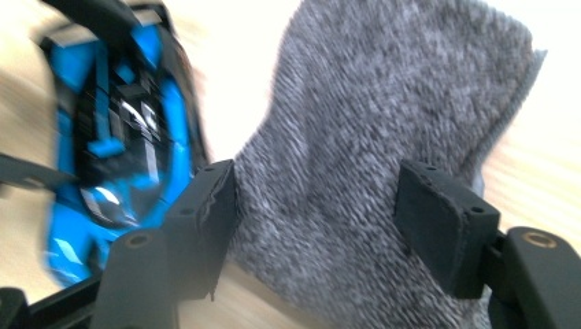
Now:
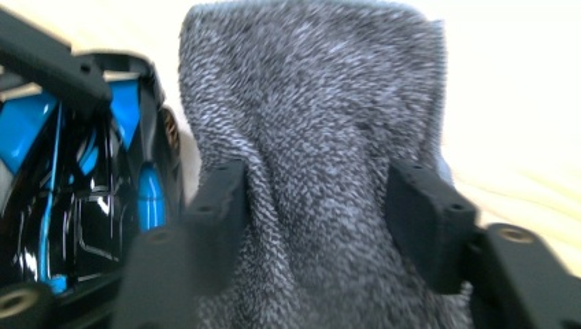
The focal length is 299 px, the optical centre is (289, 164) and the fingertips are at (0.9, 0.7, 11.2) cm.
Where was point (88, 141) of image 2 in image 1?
[126, 67]
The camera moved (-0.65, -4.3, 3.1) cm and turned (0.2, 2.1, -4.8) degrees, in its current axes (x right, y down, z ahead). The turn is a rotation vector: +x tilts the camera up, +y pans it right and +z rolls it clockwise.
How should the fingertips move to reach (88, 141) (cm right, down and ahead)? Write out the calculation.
Match in image 1: (126, 67)
Lens distortion: small
Corrected for the turn = (126, 67) rotated by (-0.2, -2.1, 4.8) degrees = (121, 52)
Shift in y = 52 - 141 = -89 px
Pixels from centre = 52 - 164 = -112 px
Depth = (focal length * move down - pixels from centre * move ahead) / shift = (299 * (-4.3) - (-112) * 3.1) / (-89) = (-1285.7 - (-347.2)) / (-89) = -938.5 / (-89) = 10.5 cm
Right of the camera = (x - centre x) * depth / focal length = (88 - 289) * 10.5 / 299 = -7.1 cm
Down from the camera = (y - centre y) * depth / focal length = (141 - 164) * 10.5 / 299 = -0.8 cm
From the fingertips = (right, down, depth) - fingertips = (-7.1, -0.8, 10.5) - (0.9, 0.7, 11.2) = (-8.0, -1.5, -0.7) cm
Would closing now pinch that exact spot? no
